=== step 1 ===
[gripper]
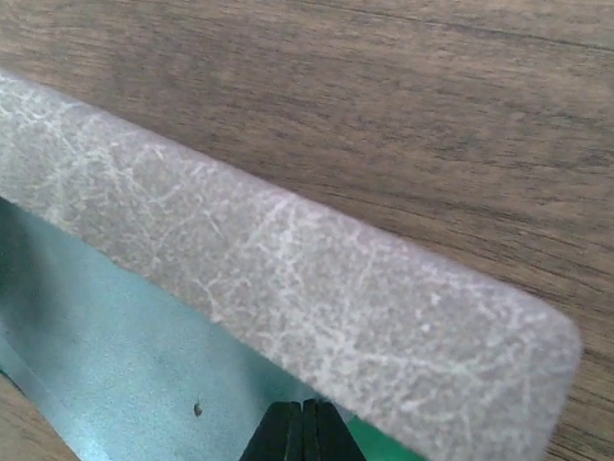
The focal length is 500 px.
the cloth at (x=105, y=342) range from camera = 13.6 cm.
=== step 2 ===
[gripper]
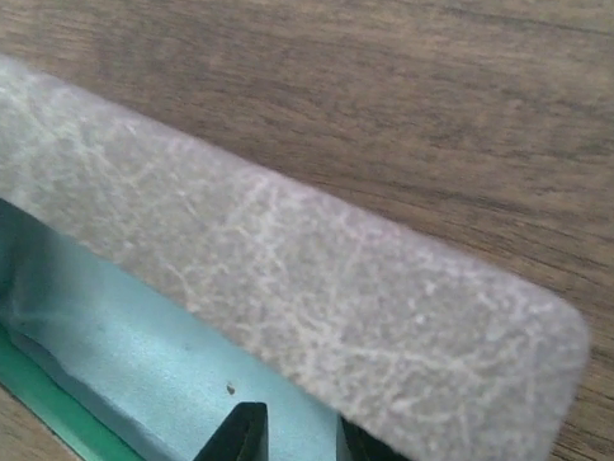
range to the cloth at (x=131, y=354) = 13.8 cm.
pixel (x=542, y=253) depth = 11.5 cm.
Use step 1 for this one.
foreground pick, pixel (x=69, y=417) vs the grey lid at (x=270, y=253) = The grey lid at (x=270, y=253).
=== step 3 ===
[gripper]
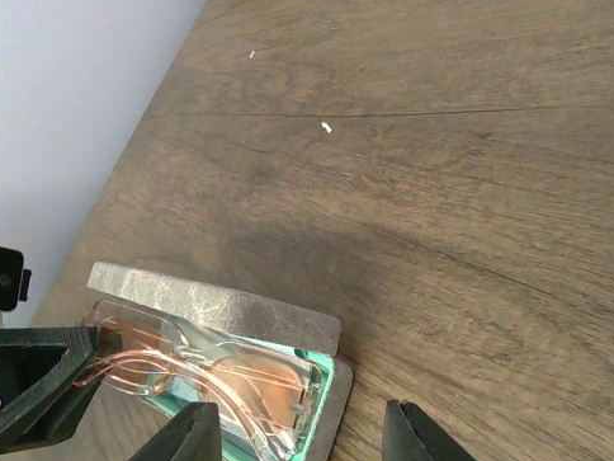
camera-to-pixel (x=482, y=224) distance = 22.2 cm.
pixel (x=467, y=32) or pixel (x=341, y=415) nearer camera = Pixel (x=341, y=415).
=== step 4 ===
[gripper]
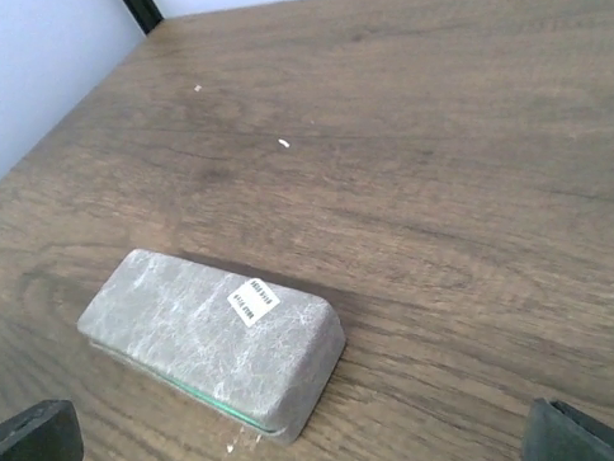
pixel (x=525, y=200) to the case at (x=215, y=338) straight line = 18.4 cm.
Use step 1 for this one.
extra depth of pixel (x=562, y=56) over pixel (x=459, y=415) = 8.8 cm.
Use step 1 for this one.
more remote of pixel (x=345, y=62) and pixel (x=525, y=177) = Pixel (x=345, y=62).
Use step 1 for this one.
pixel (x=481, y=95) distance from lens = 13.4 cm.
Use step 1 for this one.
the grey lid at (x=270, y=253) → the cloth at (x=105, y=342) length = 10.5 cm.
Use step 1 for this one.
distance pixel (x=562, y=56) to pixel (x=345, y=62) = 5.8 cm.
